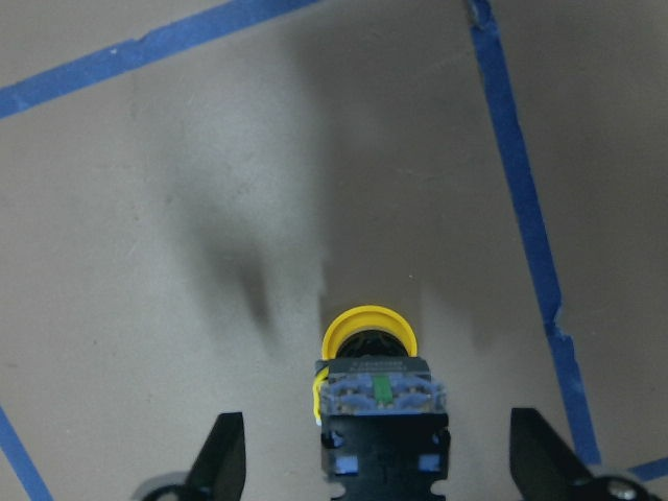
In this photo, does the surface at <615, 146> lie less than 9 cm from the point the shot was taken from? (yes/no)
no
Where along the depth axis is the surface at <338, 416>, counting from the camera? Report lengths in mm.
Around 133 mm.
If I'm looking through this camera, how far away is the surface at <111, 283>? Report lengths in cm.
Its depth is about 19.8 cm.
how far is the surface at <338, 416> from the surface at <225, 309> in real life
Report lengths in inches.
roughly 3.4 in
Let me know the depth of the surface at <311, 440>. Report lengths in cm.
Close to 21.6 cm.
